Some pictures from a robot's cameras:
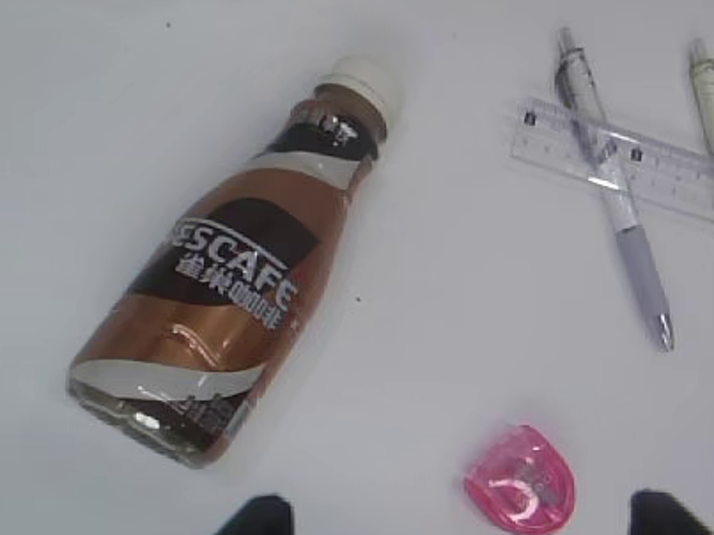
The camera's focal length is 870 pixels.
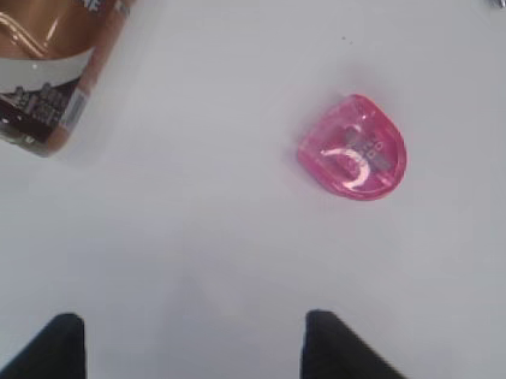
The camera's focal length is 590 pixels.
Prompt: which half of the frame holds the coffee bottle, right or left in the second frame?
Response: Left

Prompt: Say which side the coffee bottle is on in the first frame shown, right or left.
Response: Left

